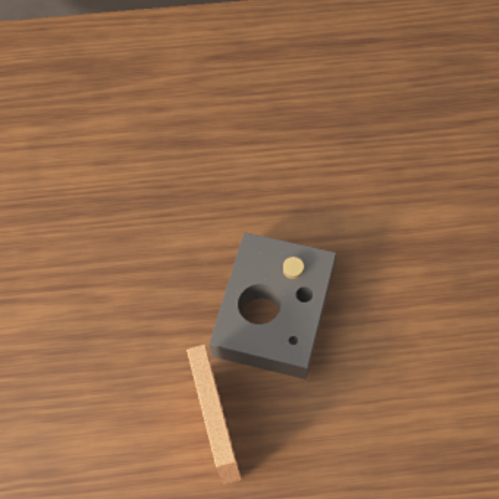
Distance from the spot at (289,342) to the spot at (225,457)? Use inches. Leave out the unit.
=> 5.4
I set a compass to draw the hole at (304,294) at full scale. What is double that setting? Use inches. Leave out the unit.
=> 0.6
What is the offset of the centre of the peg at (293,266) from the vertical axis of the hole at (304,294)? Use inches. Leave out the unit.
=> 1.1
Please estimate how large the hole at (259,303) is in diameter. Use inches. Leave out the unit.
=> 1.6
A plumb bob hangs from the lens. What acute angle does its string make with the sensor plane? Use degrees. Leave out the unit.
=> 63
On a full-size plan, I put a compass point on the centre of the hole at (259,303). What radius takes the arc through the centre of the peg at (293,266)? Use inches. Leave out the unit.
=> 1.9
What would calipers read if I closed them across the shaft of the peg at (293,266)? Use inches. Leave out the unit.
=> 0.8
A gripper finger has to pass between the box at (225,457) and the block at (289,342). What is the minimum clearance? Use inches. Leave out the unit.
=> 0.6
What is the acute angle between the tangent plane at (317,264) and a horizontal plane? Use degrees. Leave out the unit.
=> 0
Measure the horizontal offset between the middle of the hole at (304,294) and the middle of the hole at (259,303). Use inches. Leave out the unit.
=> 1.7
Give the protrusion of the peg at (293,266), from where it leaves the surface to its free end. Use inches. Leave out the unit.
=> 0.3
